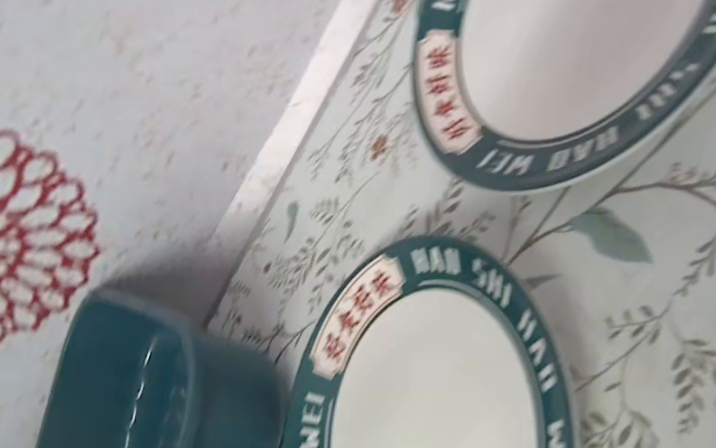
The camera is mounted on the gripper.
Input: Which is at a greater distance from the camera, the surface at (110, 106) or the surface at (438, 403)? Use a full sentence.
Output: For the surface at (110, 106) versus the surface at (438, 403), the deeper object is the surface at (110, 106).
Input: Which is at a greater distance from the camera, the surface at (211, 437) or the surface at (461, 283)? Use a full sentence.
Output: For the surface at (211, 437) versus the surface at (461, 283), the deeper object is the surface at (211, 437).
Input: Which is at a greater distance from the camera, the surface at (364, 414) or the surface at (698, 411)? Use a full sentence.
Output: For the surface at (364, 414) versus the surface at (698, 411), the deeper object is the surface at (364, 414).
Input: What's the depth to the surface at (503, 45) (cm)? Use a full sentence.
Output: Judging by eye, the surface at (503, 45) is 30.6 cm from the camera.
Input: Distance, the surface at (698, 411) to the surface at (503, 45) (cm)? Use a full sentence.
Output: Between the surface at (698, 411) and the surface at (503, 45), the distance is 18.9 cm.
